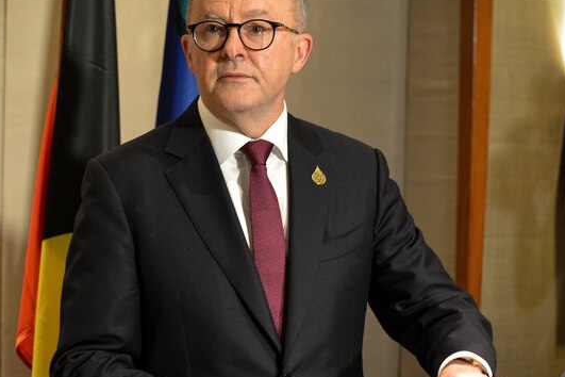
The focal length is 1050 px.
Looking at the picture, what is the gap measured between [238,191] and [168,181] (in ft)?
0.46

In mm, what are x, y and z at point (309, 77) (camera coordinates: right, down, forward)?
(105, -443, 4206)

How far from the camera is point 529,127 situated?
4187mm

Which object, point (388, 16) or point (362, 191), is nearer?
point (362, 191)

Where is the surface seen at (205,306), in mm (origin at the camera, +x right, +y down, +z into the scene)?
(-139, 213, 1900)

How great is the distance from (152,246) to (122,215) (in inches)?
3.2

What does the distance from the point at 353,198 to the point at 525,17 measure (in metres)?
2.34

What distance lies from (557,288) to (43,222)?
89.8 inches

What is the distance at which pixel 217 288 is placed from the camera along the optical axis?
1.91 m

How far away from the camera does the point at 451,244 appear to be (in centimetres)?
413

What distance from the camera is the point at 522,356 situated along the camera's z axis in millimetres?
4228

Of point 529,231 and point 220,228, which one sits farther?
point 529,231

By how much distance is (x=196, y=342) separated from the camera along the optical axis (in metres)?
1.90

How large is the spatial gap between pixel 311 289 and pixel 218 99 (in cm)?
40

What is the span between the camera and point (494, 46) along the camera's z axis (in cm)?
409

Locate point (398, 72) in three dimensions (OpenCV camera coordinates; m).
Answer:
(0.48, -0.48, 4.41)

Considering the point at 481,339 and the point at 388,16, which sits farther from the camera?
the point at 388,16

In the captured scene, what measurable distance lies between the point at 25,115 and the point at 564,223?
2.19 m

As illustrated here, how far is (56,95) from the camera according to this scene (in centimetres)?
295

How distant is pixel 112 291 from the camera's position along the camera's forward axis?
6.10ft

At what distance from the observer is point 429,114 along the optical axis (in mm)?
4292
